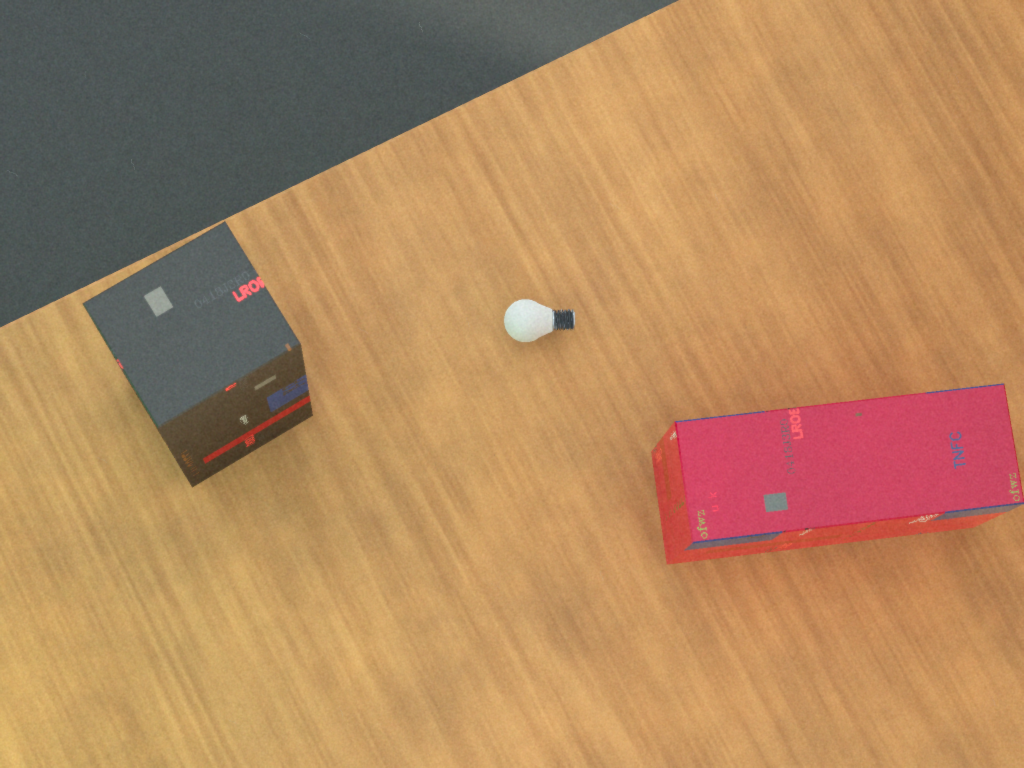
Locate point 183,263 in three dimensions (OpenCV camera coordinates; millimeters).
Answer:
(-147, -54, 989)

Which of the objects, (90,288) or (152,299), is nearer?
(152,299)

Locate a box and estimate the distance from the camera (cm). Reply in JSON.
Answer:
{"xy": [206, 352], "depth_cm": 98.2}

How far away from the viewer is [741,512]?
3.522ft

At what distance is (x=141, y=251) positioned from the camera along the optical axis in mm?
1971

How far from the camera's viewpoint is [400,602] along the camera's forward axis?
3.779 feet

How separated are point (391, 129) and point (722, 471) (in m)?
0.99

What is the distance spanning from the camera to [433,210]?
1.19m

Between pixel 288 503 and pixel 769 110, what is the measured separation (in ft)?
1.11

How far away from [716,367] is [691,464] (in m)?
0.12

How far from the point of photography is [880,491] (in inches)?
42.50

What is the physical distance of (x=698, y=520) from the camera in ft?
3.52

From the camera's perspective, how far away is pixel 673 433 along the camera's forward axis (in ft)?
3.57

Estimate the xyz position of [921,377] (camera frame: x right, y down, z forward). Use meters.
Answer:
(0.220, -0.004, 1.191)

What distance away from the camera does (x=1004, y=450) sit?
1.09 metres

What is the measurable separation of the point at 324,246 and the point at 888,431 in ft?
1.04

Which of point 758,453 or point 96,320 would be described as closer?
point 96,320

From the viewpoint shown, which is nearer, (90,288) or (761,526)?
(761,526)
